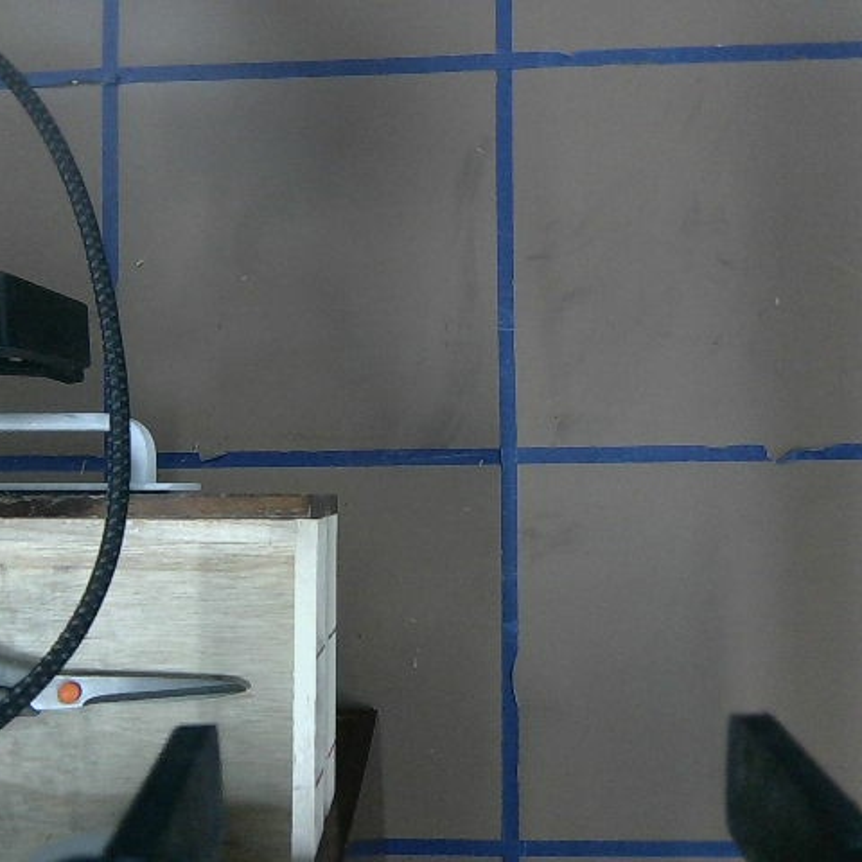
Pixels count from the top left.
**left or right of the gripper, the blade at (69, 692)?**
left

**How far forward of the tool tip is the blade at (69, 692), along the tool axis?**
8.5 in

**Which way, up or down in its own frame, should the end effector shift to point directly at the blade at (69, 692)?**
down

